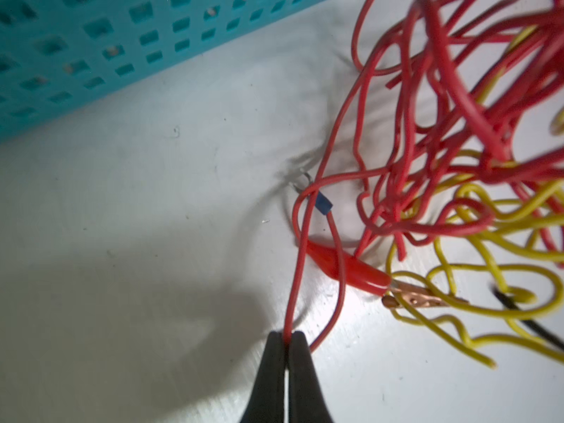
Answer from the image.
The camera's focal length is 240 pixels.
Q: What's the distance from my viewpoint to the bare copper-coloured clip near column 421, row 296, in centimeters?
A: The bare copper-coloured clip near column 421, row 296 sits 12.0 centimeters from the camera.
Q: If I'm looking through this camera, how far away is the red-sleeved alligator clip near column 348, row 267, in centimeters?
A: The red-sleeved alligator clip near column 348, row 267 is at a depth of 11.3 centimeters.
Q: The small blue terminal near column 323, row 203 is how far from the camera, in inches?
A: From the viewpoint of this photo, the small blue terminal near column 323, row 203 is 4.5 inches away.
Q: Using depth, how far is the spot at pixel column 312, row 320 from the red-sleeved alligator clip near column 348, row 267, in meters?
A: The distance separating the spot at pixel column 312, row 320 and the red-sleeved alligator clip near column 348, row 267 is roughly 0.031 meters.
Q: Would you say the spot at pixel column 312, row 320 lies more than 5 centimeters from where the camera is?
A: Yes
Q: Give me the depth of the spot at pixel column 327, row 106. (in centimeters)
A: Seen from the camera, the spot at pixel column 327, row 106 lies at a depth of 12.1 centimeters.
